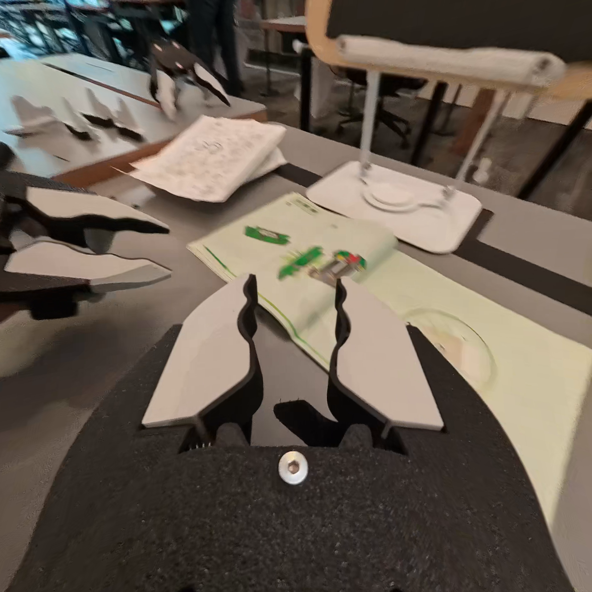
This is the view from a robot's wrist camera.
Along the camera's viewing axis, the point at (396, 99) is 303.9 centimeters out.
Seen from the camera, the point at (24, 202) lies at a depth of 17.6 centimeters.
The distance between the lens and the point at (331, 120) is 255.6 centimeters.
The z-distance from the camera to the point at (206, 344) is 8.3 centimeters.
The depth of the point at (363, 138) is 37.1 centimeters.
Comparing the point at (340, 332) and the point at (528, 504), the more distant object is the point at (340, 332).
